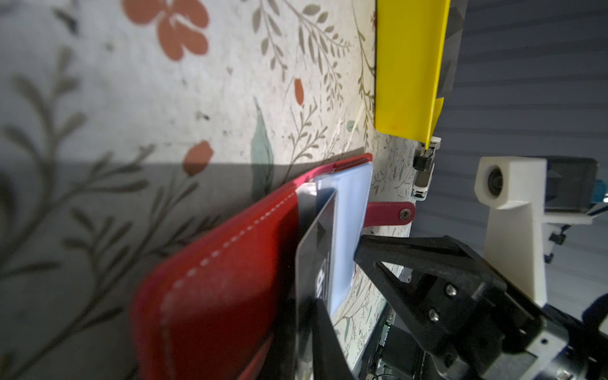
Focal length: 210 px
Question: Am I to the right of the yellow tray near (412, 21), meaning I should slide left? (Y/N)
Answer: N

Question: depth of the yellow tray
Answer in a sentence.
Answer: The camera sees the yellow tray at a depth of 122 millimeters.

Question: vertical offset of the yellow tray from the tool axis in the gripper's frame? Answer in a sentence.
Answer: In the tool frame, the up-or-down offset from the tool line to the yellow tray is 114 millimeters up.

